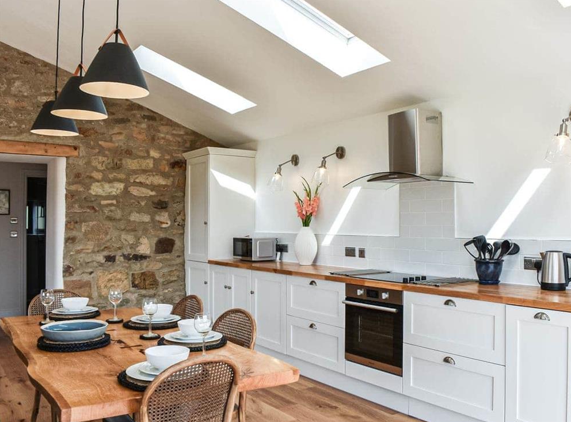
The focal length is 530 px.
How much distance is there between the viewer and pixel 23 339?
2535mm

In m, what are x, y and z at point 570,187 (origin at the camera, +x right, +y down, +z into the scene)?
(1.71, -0.14, 3.15)

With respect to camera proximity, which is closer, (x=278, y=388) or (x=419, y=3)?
(x=419, y=3)

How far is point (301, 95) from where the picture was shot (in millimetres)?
4514

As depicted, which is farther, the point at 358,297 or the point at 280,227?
the point at 280,227

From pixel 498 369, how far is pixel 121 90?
2.49 meters

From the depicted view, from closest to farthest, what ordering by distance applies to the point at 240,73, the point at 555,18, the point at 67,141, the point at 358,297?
1. the point at 555,18
2. the point at 358,297
3. the point at 240,73
4. the point at 67,141

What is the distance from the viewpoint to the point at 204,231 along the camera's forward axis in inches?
226

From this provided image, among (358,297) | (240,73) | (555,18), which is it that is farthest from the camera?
(240,73)

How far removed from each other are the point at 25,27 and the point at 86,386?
13.5 ft

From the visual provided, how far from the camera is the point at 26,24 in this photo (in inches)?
186

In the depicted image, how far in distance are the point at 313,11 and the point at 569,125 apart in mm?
1883

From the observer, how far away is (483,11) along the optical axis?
2.93 meters

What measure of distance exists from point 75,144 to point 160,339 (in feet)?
12.2

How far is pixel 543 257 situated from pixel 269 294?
92.4 inches

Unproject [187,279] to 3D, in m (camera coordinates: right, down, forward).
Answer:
(-1.14, 0.80, 6.11)

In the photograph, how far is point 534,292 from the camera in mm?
3022

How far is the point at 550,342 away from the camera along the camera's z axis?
272 centimetres

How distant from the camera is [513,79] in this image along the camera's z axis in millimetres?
3394

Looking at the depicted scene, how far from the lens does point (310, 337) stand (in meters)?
4.27

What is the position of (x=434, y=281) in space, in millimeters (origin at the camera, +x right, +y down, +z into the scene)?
(997, 472, 3509)

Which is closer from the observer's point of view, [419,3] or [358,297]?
[419,3]

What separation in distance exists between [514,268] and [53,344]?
2.74 metres
